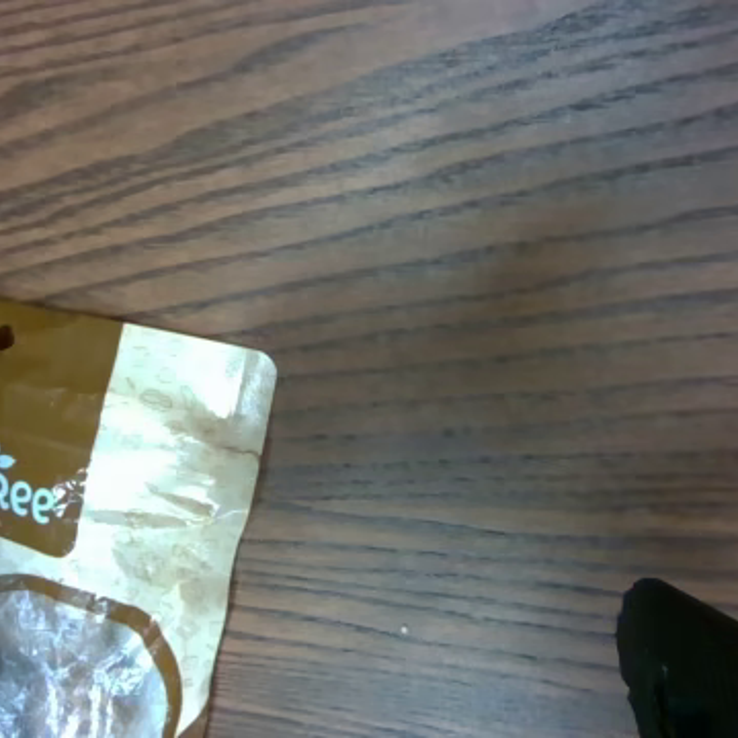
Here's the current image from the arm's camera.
Operator: The packet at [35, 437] is on the left or the right of the end effector?
Robot: left
